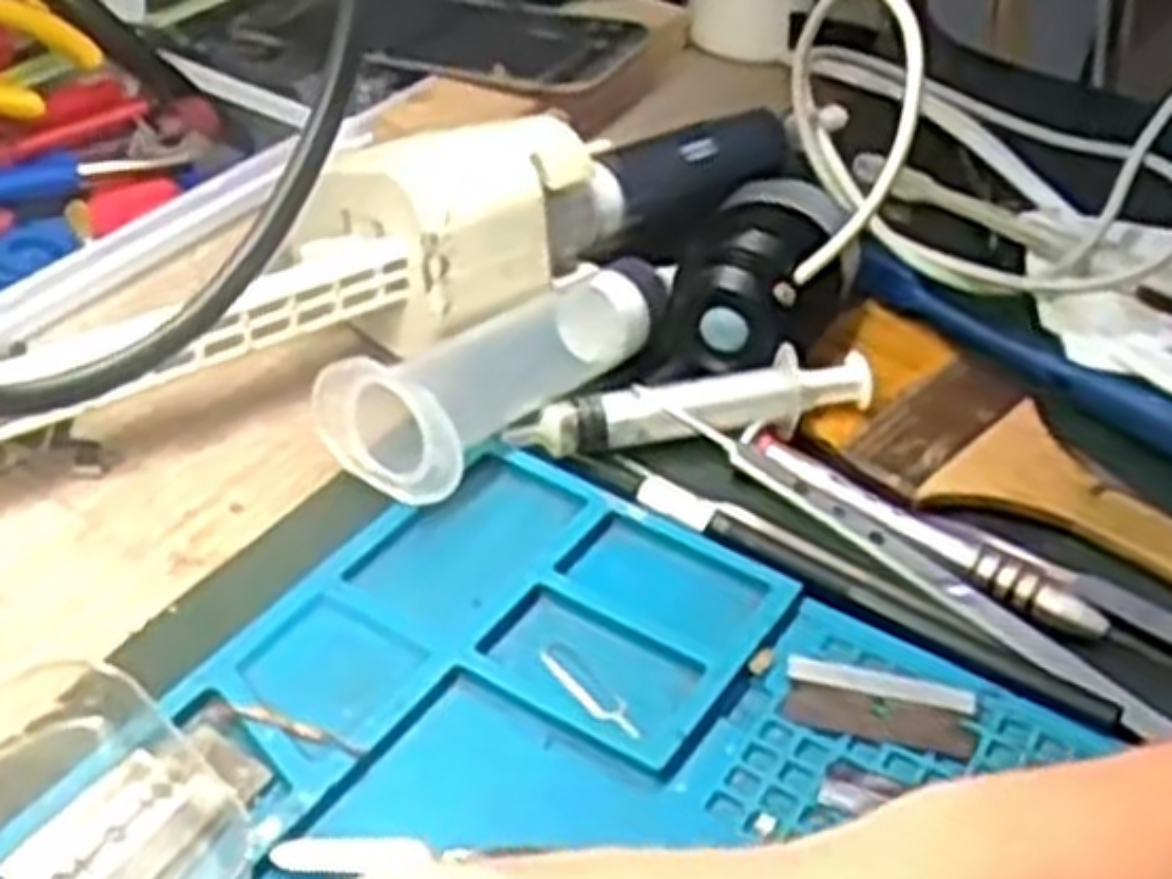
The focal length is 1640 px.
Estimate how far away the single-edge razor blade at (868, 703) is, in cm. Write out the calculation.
Opposite edges: (787, 687), (978, 730)
Real size: about 4.1 cm
Size in pixels = sqrt((978 - 787)^2 + (730 - 687)^2) = 196 px
Distance = focal length * real size / size in pixels = 1640 * 4.1 / 196 = 34.3 cm
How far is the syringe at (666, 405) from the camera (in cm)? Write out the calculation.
Opposite edges: (508, 440), (872, 378)
Real size: about 9.3 cm
Size in pixels = sqrt((872 - 508)^2 + (440 - 378)^2) = 369 px
Distance = focal length * real size / size in pixels = 1640 * 9.3 / 369 = 41.3 cm
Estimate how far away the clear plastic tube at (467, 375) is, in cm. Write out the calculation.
Opposite edges: (312, 422), (667, 292)
Real size: about 9.5 cm
Size in pixels = sqrt((667 - 312)^2 + (422 - 292)^2) = 378 px
Distance = focal length * real size / size in pixels = 1640 * 9.5 / 378 = 41.2 cm
